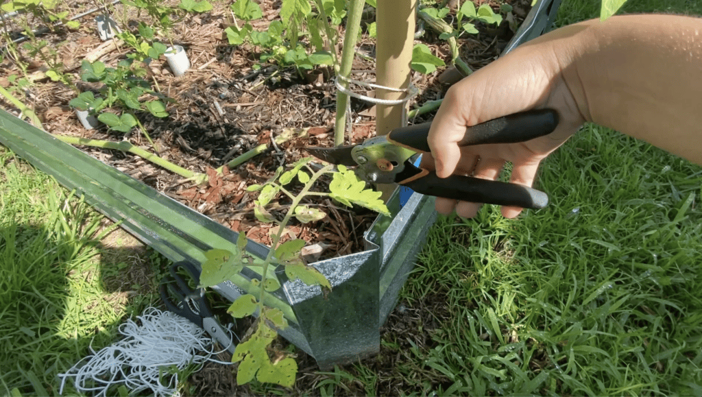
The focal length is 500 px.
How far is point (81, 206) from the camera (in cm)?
66.9
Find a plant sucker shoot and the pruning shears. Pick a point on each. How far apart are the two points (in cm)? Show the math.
Plant sucker shoot: at (284, 258), depth ~ 37.4 cm
Pruning shears: at (455, 187), depth ~ 45.5 cm
Offset in the image plane ~ 15.6 cm
Depth offset = 45.5 - 37.4 = 8.1 cm
Straight-line distance = sqrt(offset in the image plane**2 + depth offset**2) = sqrt(15.6**2 + 8.1**2) = 17.6 cm
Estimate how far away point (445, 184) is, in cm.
45.7
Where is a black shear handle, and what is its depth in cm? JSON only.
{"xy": [486, 130], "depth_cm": 41.6}
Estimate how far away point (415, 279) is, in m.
0.554
